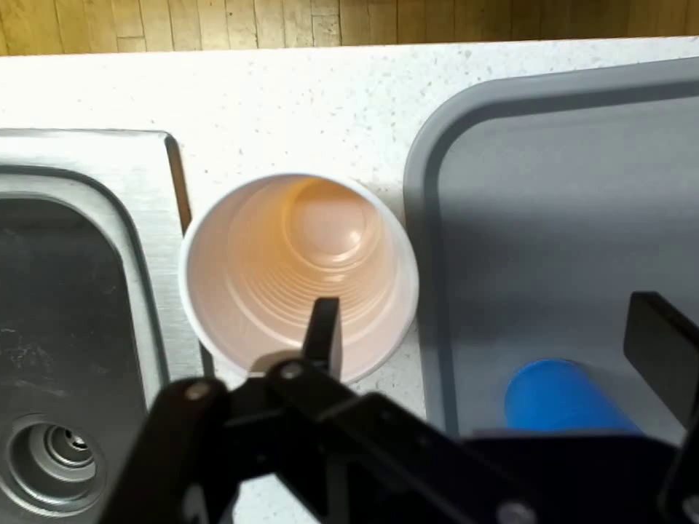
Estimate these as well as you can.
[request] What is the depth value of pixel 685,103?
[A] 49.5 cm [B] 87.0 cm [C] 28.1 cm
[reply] C
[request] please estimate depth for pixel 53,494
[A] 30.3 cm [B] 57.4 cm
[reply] B
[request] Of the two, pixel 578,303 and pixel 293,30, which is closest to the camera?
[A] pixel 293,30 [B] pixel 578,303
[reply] B
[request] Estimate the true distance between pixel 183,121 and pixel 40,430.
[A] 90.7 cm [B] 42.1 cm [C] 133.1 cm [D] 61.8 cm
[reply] B
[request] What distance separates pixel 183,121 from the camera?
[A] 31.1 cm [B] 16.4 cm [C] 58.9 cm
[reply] A
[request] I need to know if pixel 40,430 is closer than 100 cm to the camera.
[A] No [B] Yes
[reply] B
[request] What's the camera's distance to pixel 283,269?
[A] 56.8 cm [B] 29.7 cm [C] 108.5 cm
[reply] B
